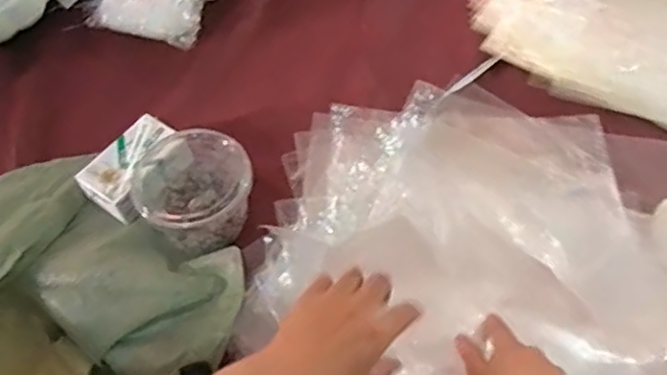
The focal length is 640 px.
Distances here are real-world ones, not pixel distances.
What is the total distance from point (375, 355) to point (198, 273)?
0.236 metres

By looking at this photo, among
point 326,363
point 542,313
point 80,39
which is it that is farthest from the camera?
point 80,39

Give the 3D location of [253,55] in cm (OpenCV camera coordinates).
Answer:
(-9.9, -16.3, 79.3)

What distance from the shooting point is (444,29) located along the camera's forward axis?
79.9 centimetres

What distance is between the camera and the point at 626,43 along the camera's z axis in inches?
28.24

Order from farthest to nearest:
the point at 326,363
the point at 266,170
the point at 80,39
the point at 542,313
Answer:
1. the point at 80,39
2. the point at 266,170
3. the point at 542,313
4. the point at 326,363

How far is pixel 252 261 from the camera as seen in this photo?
614 mm

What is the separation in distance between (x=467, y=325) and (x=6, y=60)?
24.96 inches

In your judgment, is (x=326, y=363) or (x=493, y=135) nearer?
(x=326, y=363)

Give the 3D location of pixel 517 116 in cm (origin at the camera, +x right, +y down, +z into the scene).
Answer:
(20.1, -7.7, 71.3)

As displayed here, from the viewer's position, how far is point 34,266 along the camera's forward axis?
63.2cm

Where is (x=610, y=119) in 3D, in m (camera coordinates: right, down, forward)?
(0.297, -0.072, 0.704)

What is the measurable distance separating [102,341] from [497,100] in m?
0.492

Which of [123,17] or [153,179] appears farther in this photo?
[123,17]

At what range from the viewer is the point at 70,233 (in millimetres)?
659

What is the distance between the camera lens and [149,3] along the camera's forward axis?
781mm

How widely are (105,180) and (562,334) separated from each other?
1.542ft

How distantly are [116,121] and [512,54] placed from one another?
0.467 metres

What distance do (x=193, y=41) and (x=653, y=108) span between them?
0.530 metres

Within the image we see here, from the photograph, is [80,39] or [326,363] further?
[80,39]

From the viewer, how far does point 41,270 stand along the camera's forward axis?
0.632m

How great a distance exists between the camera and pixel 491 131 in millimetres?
696

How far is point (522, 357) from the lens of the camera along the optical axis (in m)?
0.504
